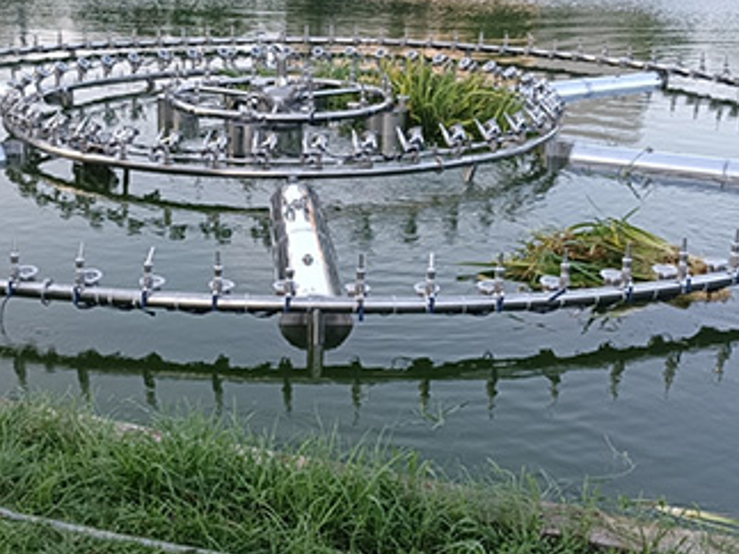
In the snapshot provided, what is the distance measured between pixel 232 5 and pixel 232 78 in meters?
12.1

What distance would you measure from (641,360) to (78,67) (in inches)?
336

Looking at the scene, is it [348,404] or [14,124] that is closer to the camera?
[348,404]

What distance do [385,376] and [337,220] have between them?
3.05 m

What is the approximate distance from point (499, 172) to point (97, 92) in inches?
236

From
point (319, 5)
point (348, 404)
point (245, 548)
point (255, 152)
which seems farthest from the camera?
point (319, 5)

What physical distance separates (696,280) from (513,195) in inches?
133

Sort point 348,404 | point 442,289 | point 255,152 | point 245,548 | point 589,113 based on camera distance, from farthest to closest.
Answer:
point 589,113 > point 255,152 > point 442,289 > point 348,404 > point 245,548

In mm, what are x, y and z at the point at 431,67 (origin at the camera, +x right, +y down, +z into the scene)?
(703, -2396, 13435)

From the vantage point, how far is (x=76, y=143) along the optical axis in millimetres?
10837

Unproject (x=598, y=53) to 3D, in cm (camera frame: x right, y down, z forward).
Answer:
(367, -360, 1919)

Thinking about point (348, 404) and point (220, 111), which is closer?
point (348, 404)

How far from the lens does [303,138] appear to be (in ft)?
40.6

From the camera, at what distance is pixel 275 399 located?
7.13 meters

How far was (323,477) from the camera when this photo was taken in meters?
5.18

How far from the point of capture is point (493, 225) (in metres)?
10.3

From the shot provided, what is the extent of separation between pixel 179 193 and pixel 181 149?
0.44m

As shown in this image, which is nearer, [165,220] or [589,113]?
[165,220]

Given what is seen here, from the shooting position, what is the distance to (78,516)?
16.4 ft

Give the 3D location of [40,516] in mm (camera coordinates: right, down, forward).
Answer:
(-1406, 1023, 4945)

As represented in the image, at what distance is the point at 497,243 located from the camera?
979cm

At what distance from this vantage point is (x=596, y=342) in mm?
8100

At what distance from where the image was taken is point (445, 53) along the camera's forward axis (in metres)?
17.3
